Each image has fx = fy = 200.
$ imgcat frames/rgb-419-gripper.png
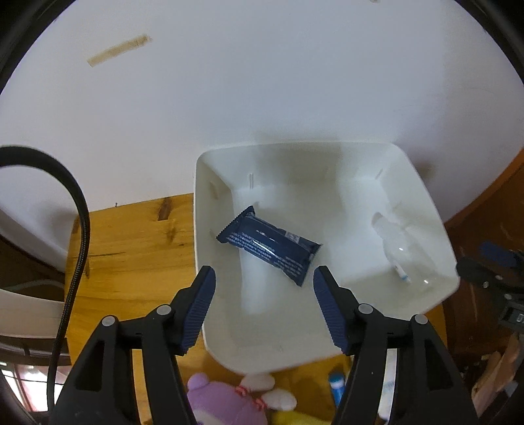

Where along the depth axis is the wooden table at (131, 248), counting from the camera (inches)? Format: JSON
{"answer_in": 10.3}
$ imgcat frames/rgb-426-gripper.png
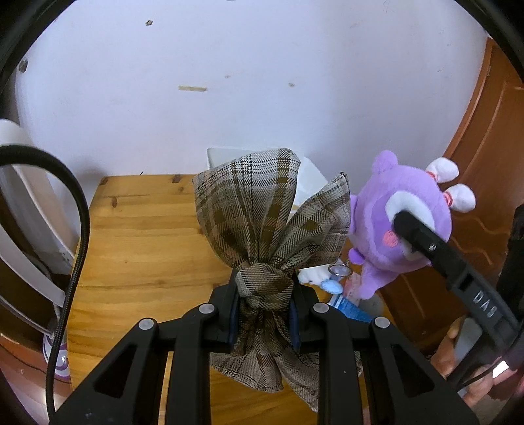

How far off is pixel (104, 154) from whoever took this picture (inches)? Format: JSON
{"answer_in": 15.3}
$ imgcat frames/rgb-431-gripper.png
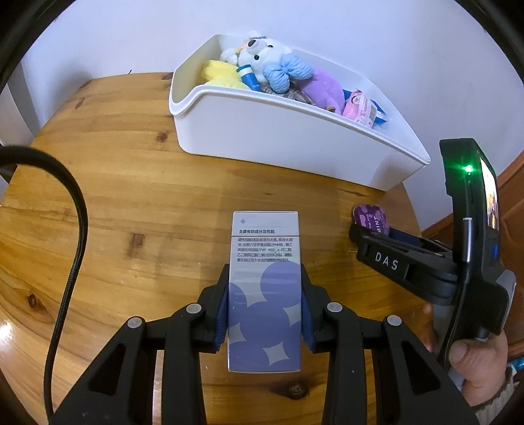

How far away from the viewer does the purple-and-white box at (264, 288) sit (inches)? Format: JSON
{"answer_in": 3.8}
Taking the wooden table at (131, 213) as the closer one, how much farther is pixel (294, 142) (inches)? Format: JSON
{"answer_in": 1.3}
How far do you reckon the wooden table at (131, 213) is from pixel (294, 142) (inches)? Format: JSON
{"answer_in": 6.8}
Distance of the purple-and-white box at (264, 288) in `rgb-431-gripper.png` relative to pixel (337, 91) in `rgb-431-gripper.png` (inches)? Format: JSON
{"answer_in": 11.3}
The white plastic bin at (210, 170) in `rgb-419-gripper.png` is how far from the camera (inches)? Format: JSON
{"answer_in": 10.0}
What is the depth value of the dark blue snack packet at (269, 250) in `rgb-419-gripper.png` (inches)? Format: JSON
{"answer_in": 9.6}
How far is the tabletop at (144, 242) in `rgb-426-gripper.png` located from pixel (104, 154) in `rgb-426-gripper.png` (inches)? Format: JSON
{"answer_in": 11.0}
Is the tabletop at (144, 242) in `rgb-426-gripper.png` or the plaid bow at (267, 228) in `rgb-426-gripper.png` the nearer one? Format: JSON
{"answer": "plaid bow"}
